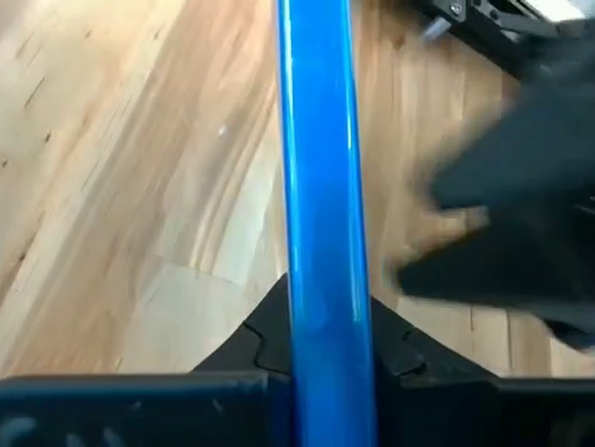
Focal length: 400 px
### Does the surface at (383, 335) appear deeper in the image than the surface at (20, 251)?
No

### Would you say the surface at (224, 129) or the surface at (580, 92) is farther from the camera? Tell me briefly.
The surface at (224, 129) is farther.

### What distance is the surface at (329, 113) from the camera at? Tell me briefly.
Estimated at 71 mm.

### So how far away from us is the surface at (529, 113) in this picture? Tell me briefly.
91 mm from the camera.

